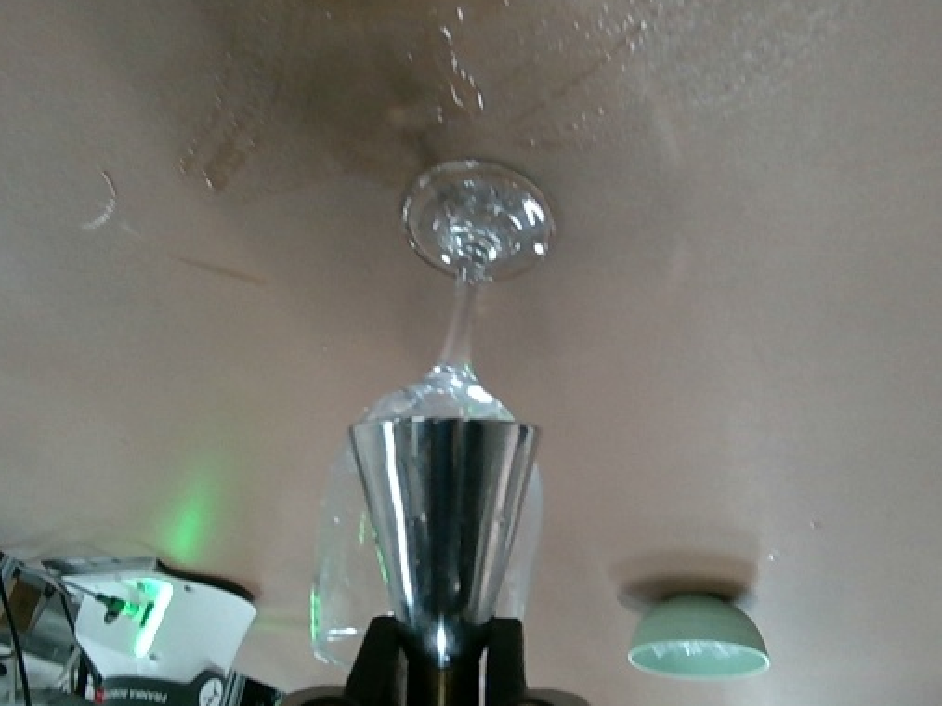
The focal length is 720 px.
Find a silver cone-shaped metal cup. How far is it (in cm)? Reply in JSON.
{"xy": [443, 480], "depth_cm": 14.0}
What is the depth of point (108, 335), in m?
0.429
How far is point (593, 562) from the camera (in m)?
0.658
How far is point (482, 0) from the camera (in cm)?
24.3
